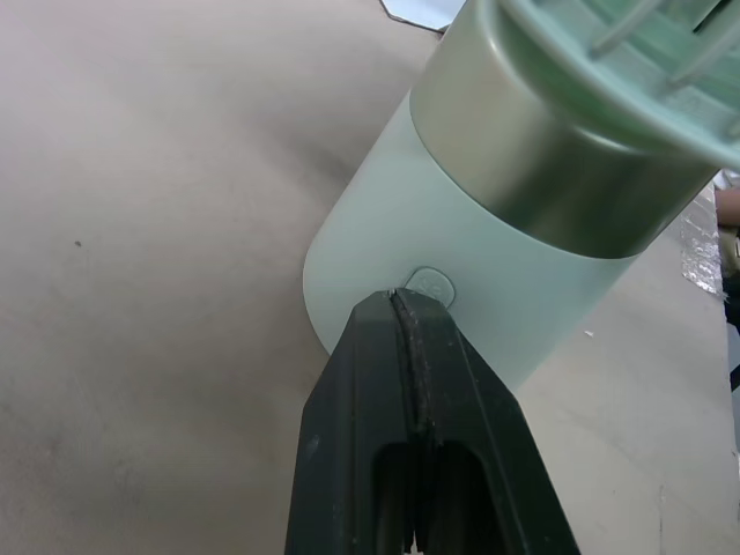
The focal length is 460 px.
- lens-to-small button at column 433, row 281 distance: 9.8 cm
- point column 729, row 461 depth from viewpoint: 16.8 cm
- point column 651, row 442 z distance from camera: 15.8 cm
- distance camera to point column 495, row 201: 8.6 cm
